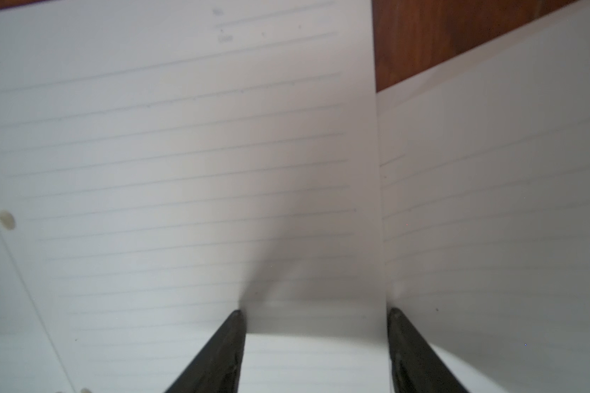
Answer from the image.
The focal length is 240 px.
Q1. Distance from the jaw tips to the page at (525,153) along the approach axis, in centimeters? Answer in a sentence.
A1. For the fingertips to be even with the page at (525,153), the arm must advance 1.0 centimeters.

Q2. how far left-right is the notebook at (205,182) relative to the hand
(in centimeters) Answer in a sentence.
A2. The lateral move that lines the hand up with the notebook at (205,182) is 4.1 centimeters left.

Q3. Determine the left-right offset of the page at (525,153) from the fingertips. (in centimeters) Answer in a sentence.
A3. The left/right gap between the gripper fingers and the page at (525,153) measures 6.4 centimeters right.

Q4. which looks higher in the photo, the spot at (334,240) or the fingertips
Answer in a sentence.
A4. In the photo, the spot at (334,240) appears higher than the fingertips.

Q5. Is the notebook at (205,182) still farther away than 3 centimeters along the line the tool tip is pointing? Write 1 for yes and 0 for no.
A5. 0

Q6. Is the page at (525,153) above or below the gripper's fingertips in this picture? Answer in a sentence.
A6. In the picture, the page at (525,153) is above the gripper's fingertips.

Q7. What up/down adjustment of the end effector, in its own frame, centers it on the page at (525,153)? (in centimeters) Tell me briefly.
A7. Shift 6.4 centimeters up.

